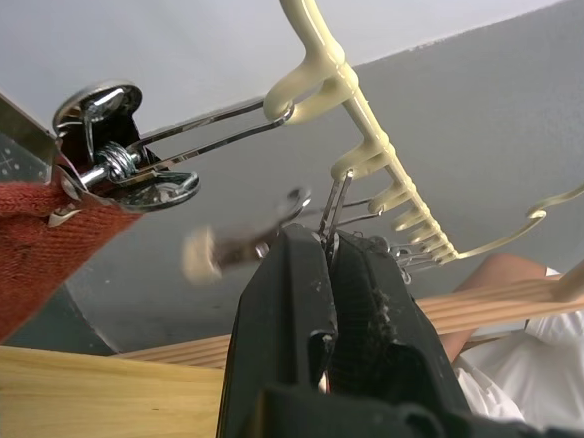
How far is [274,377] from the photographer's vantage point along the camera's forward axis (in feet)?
0.200

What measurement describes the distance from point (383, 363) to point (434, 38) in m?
0.857

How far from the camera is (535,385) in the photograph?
0.621m

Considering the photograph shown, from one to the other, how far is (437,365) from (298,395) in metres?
0.025

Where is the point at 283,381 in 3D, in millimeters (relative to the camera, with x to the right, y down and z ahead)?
(-1, 25, 61)

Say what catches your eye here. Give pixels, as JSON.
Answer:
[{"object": "metal clip", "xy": [328, 212]}]

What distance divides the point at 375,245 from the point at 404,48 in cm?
80.8

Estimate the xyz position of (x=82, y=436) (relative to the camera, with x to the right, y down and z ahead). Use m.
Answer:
(-0.163, 0.169, 0.298)

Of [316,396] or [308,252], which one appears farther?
[308,252]

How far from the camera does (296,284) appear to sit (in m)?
0.069

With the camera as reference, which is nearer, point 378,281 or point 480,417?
point 480,417

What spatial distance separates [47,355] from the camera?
0.996ft

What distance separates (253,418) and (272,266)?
3.1 cm

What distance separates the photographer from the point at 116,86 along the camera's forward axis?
0.125 metres

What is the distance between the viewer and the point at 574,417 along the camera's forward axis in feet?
1.846

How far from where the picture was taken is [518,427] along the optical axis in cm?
5.4

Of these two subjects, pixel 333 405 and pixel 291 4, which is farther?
pixel 291 4

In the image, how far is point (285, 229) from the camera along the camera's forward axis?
0.086 meters
